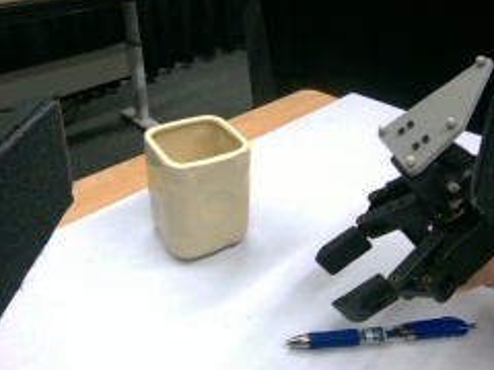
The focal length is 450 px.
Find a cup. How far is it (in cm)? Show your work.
Pixel: (198, 149)
Endpoints: (193, 118), (208, 253)
Span in the image = sqrt((208 - 193)^2 + (253 - 118)^2) = 136 px
Real span: about 12.9 cm
Distance = focal length * real span / span in the image = 450 * 12.9 / 136 = 42.7 cm
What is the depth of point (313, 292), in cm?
38.4
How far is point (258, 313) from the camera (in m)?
0.36
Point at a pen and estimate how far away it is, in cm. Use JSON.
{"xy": [439, 327], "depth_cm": 33.9}
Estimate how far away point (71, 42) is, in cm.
211.9
